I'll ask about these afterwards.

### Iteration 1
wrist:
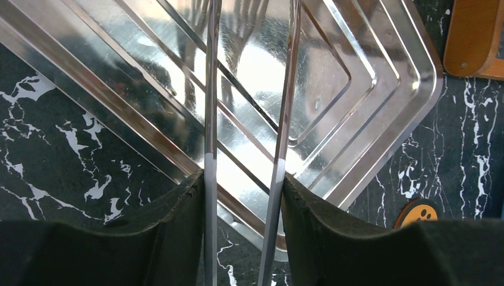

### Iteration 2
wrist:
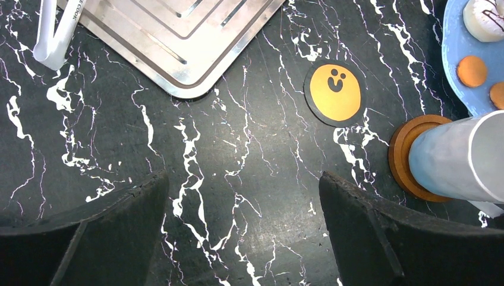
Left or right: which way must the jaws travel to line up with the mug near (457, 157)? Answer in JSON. {"value": "right"}
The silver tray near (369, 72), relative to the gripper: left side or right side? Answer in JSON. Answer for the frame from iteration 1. {"value": "right"}
